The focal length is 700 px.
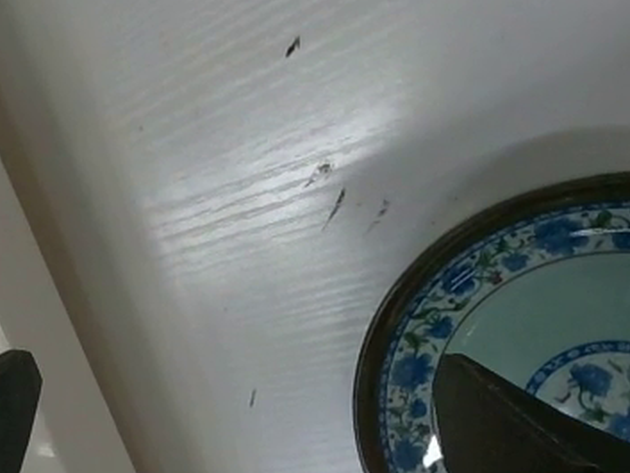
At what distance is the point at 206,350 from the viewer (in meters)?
0.252

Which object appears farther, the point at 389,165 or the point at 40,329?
the point at 40,329

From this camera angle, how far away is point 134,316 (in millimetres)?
259

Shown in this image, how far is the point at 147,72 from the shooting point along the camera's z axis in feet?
0.759

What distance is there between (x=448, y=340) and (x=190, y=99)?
11.2cm

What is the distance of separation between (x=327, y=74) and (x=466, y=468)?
0.126 metres

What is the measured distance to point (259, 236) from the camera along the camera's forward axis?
0.233 metres

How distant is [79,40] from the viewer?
23.7cm

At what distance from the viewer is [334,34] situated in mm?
208

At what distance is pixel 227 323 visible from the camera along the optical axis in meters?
0.245

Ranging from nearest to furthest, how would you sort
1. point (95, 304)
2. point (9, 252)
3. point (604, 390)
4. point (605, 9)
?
point (605, 9) → point (604, 390) → point (9, 252) → point (95, 304)

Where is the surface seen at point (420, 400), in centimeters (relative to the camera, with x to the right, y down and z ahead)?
(3.3, 5.2, 22.1)

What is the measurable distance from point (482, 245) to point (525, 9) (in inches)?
2.45

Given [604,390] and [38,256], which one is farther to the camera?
[38,256]

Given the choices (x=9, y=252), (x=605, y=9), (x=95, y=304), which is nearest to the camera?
(x=605, y=9)

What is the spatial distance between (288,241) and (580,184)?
0.091 metres

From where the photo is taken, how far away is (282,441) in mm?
250

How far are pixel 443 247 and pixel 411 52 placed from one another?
0.055m

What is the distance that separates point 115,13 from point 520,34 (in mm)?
127

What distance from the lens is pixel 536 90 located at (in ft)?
0.635

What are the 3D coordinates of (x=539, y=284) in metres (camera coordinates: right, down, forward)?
(0.063, 0.014, 0.201)

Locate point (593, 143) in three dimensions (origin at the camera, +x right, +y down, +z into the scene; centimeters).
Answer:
(7.3, -2.4, 19.2)

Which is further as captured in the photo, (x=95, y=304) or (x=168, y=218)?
(x=95, y=304)
